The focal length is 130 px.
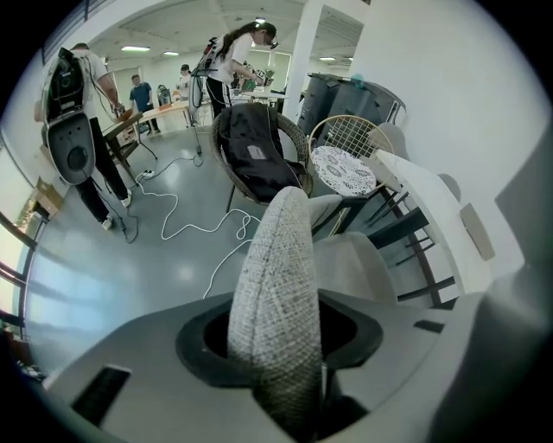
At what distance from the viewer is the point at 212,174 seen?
1.17m

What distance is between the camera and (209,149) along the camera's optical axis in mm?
1423

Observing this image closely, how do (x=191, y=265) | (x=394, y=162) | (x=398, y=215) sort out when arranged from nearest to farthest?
(x=394, y=162), (x=191, y=265), (x=398, y=215)

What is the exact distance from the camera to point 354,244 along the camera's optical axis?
1.546ft

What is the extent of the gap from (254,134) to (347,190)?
0.56 m

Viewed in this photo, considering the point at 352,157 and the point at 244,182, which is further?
the point at 352,157

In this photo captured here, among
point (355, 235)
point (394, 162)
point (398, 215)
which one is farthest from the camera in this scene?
point (398, 215)

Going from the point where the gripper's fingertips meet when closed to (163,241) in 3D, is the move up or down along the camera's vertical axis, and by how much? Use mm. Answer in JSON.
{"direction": "down", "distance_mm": 84}

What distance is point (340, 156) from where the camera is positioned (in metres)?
0.76

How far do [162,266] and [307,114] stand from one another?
2.39m

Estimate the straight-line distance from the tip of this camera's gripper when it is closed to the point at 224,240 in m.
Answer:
0.83

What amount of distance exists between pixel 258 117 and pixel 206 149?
1.25 m

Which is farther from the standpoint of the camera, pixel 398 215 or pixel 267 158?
pixel 398 215

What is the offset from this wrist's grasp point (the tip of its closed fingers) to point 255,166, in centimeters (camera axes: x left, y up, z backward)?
(10.6, 29.0, -40.8)

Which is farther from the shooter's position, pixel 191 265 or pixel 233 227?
pixel 233 227

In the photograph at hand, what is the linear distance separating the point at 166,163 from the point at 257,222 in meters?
1.41

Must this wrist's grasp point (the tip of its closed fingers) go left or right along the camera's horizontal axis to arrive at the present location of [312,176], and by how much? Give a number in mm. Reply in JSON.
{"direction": "right", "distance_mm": 188}

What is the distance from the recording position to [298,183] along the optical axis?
0.63m

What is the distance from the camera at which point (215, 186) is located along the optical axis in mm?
1092

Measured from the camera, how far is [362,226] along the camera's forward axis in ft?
3.70

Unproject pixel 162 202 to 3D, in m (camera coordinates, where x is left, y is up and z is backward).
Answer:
(1.016, 0.175, -0.917)

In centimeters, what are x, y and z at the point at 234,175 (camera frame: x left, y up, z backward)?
(16.5, 17.8, -45.9)

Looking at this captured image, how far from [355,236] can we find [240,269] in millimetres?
662

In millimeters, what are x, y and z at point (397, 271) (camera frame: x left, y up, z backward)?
(-1088, -447, -915)

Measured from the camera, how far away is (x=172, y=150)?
1358mm

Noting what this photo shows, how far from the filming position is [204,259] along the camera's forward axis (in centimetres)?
75.9

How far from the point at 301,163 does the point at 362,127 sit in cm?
53.3
